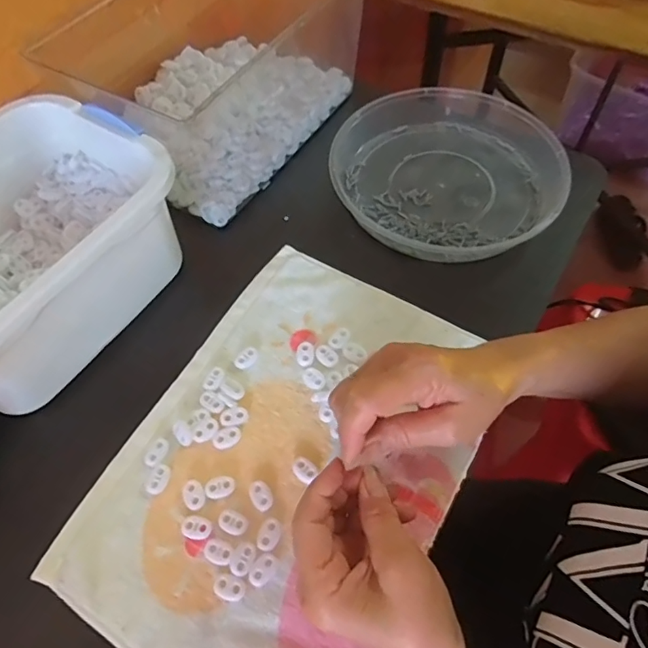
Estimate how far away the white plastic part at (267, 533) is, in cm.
35.3
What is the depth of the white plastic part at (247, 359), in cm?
42.5
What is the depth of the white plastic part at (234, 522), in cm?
36.0
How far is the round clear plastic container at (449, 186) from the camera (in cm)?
52.2
